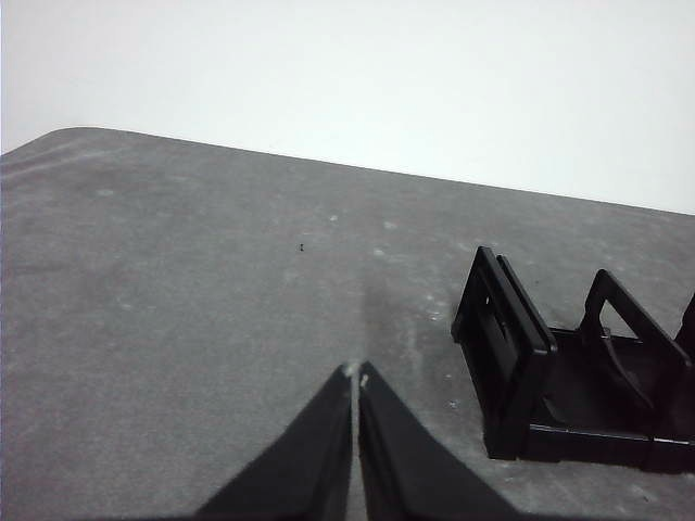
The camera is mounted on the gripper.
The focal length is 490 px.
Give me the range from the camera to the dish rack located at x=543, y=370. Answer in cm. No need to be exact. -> 25 cm
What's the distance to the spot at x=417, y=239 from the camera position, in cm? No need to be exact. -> 54 cm
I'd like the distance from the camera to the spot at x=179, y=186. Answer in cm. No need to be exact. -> 57 cm
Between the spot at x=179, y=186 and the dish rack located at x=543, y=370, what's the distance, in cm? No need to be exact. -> 46 cm
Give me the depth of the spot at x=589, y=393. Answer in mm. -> 342 mm
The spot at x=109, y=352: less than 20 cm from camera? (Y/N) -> N
